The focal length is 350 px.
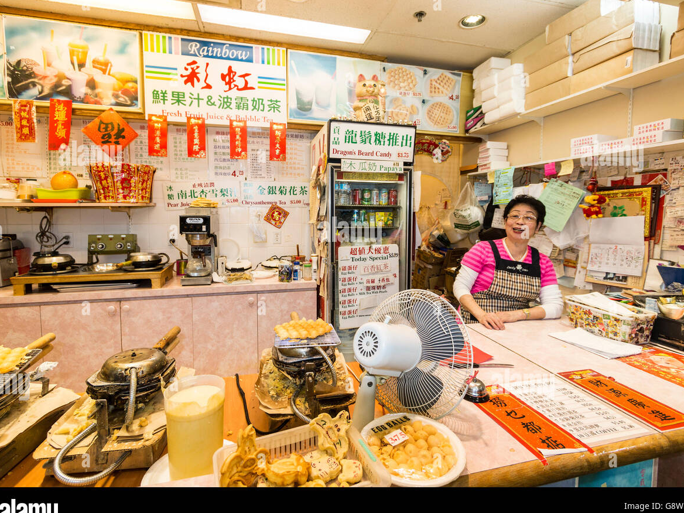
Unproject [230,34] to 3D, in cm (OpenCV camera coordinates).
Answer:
(-113, -225, 361)

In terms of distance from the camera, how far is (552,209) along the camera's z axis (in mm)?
3147

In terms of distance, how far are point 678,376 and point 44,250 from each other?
4.87 m

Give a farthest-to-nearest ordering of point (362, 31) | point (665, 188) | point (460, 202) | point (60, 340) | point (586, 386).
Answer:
point (460, 202)
point (362, 31)
point (60, 340)
point (665, 188)
point (586, 386)

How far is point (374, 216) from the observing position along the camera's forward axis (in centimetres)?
386

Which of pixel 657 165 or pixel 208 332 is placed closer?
pixel 657 165

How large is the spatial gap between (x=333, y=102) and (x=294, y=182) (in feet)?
3.20

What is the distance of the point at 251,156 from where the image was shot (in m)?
3.99

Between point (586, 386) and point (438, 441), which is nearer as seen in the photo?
point (438, 441)

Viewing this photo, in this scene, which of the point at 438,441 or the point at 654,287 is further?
the point at 654,287

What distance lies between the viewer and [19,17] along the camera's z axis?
317 cm

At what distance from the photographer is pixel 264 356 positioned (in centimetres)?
144

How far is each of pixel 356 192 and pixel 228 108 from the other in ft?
5.19

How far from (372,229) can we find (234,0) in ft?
7.78

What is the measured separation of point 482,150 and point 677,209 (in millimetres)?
2113

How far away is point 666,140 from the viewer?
7.36 ft

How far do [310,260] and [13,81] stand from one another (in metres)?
3.08

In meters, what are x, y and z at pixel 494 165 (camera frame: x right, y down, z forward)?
(1.73, -1.03, 3.96)

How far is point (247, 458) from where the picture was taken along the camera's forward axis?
2.61 feet

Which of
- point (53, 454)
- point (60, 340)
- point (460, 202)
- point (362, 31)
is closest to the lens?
point (53, 454)

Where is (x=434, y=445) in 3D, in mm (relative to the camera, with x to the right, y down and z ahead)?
(257, 526, 967)

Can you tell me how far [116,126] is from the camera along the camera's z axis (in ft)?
10.6

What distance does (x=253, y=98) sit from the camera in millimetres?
3708
